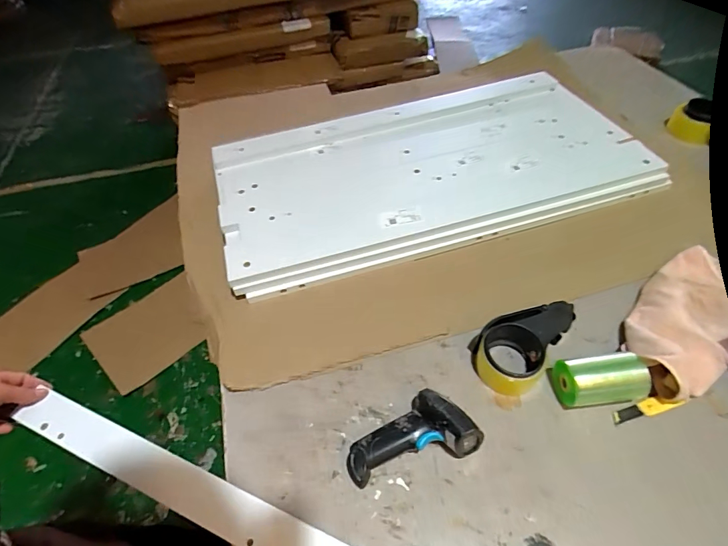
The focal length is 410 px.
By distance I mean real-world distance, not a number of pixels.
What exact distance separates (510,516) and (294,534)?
238mm

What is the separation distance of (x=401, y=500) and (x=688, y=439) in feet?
1.152

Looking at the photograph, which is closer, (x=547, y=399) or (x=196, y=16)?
(x=547, y=399)

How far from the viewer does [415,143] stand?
0.807 meters

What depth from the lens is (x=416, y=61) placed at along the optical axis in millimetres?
2020

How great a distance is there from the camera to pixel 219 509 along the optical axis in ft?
1.485

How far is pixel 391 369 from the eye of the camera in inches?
22.49

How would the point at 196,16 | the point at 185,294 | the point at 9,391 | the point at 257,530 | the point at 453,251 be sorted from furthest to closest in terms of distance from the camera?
the point at 196,16
the point at 185,294
the point at 453,251
the point at 9,391
the point at 257,530

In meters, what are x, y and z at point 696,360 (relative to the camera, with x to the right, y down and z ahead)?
(0.427, 0.112, 0.525)

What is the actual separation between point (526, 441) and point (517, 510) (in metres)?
0.081

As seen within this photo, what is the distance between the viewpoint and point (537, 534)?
445 millimetres

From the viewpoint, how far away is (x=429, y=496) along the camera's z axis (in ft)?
1.552

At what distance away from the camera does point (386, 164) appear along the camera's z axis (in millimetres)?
765

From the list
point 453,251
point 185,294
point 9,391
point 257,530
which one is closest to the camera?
point 257,530

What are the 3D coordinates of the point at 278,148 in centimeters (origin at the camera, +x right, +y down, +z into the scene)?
(-17.3, -25.0, 82.5)

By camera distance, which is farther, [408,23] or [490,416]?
[408,23]

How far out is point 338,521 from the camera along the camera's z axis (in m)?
0.458

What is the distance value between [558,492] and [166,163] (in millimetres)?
2103

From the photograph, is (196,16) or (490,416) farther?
(196,16)

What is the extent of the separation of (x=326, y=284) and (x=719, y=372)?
1.793 ft

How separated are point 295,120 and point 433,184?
0.479 m

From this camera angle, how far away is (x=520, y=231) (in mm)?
712

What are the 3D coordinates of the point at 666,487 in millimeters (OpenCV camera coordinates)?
(338, 240, 459)
